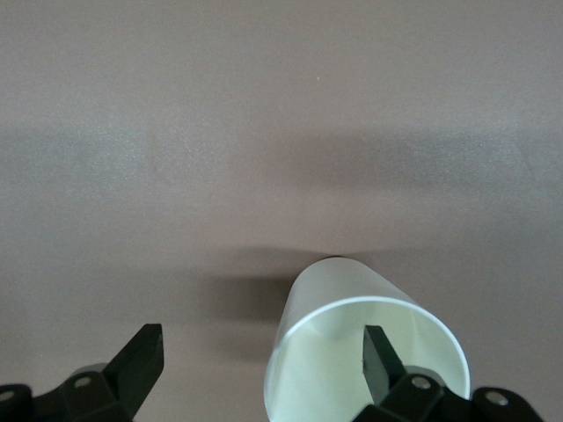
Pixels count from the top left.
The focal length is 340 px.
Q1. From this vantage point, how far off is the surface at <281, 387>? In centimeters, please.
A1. 14.5

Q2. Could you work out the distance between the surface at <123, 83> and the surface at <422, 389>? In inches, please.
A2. 7.9

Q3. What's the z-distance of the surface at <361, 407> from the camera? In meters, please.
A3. 0.164

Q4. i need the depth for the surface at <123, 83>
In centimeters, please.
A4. 18.9

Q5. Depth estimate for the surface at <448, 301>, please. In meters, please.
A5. 0.209

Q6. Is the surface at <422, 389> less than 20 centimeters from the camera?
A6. yep

